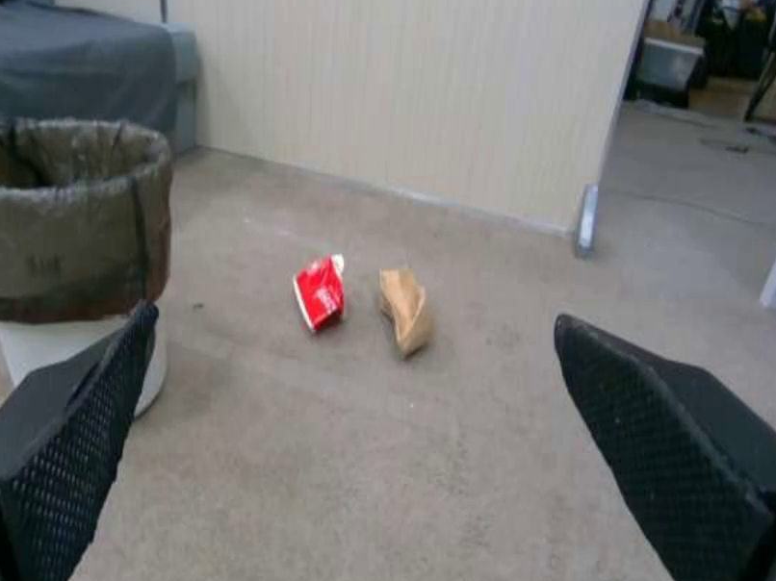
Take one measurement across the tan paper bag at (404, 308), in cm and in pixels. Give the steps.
Actual size ≈ 6.8 cm
Edge pixels: (389, 316), (425, 300)
Size in pixels = √((425 − 389)² + (316 − 300)²) = 39 px
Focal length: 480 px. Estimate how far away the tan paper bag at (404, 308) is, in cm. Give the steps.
Distance = focal length × actual size / size in pixels = 480 × 6.8 / 39 = 83.7 cm
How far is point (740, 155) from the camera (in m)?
2.38
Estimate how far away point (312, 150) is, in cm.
149.6
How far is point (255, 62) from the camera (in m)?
1.46
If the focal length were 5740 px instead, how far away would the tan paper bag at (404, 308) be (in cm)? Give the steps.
Distance = focal length × actual size / size in pixels = 5740 × 6.8 / 39 = 1000.8 cm
